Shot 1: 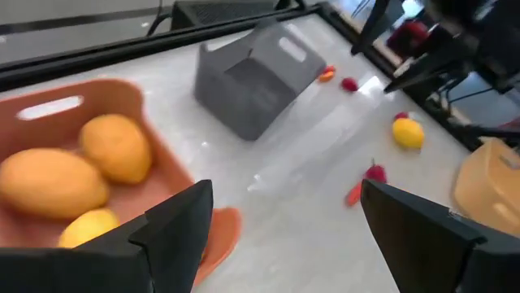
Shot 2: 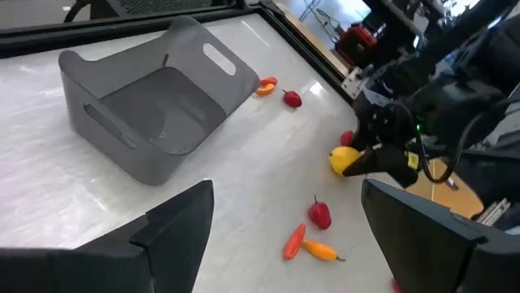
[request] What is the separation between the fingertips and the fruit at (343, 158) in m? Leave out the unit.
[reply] 0.37
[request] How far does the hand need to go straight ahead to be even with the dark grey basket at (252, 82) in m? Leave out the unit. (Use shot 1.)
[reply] 0.38
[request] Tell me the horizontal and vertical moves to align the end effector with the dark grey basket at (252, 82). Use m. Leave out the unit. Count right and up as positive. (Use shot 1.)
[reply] -0.03, 0.01
